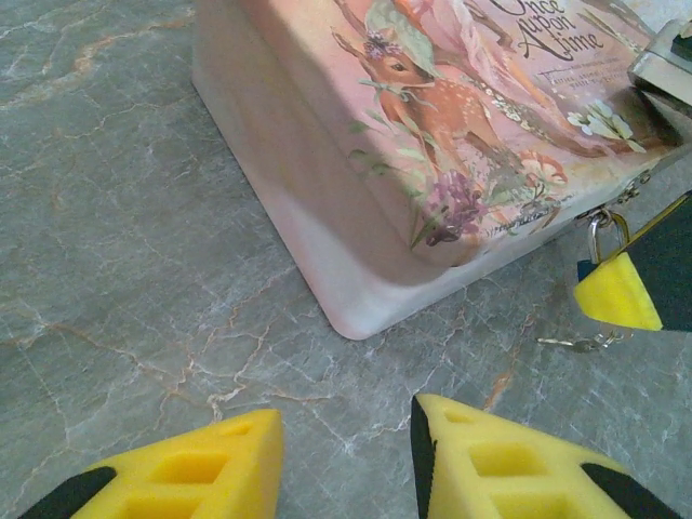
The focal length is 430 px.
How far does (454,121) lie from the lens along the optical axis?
13.5cm

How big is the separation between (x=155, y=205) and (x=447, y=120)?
0.419 ft

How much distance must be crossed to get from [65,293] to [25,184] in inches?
2.06

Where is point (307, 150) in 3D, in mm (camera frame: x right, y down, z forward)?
(-12, -40, 154)

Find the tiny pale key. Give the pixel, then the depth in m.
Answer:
[581, 345], 0.231 m

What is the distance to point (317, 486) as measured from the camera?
153 mm

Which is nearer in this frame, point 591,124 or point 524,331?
point 591,124

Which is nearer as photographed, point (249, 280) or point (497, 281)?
point (249, 280)

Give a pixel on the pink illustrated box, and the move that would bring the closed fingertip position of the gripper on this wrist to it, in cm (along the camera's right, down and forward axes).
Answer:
(433,130), offset (2.7, -7.4, 3.5)

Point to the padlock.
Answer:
[594,240]

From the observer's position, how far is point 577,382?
0.713 ft

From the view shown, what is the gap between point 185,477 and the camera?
0.237ft

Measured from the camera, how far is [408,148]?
12.1 cm

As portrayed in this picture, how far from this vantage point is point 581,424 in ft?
0.673

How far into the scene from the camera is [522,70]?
164 mm

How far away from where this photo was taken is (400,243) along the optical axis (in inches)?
5.08

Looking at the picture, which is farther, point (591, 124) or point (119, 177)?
point (119, 177)

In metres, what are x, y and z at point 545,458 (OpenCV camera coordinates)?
(0.031, 0.030, 0.064)

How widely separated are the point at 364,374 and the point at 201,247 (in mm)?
89

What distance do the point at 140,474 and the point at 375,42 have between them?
0.459ft
